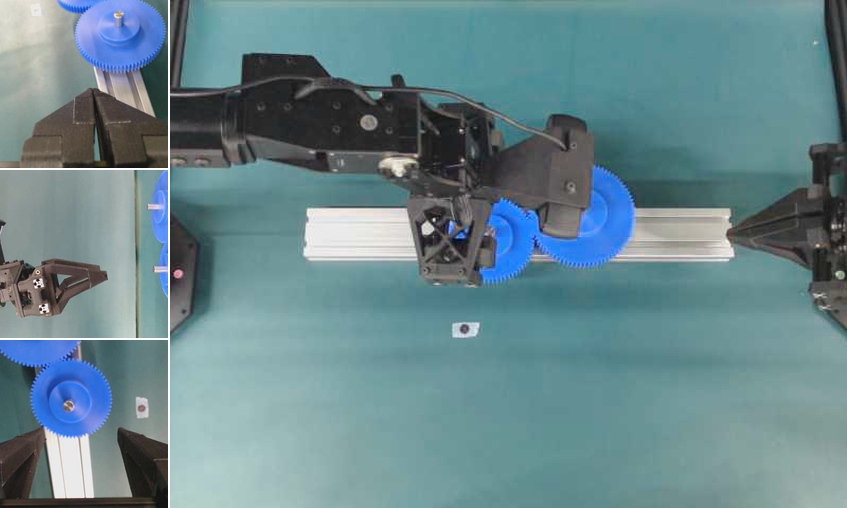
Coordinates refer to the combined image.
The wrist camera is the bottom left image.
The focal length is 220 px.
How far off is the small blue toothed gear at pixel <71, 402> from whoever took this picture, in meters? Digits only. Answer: 0.248
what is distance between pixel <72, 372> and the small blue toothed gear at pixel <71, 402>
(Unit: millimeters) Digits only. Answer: 40
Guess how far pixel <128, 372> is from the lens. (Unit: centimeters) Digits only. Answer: 31.2
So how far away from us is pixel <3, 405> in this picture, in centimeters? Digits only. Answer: 33.5
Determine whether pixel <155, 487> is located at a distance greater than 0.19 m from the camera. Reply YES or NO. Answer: NO
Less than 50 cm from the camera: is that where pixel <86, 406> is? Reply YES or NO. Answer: YES
